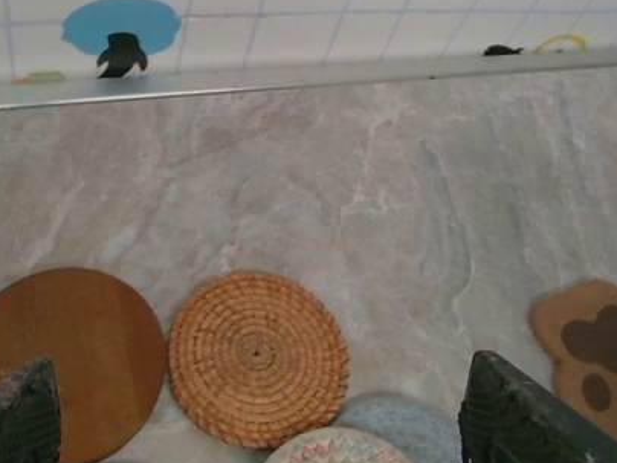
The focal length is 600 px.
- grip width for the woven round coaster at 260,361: 10.4 cm.
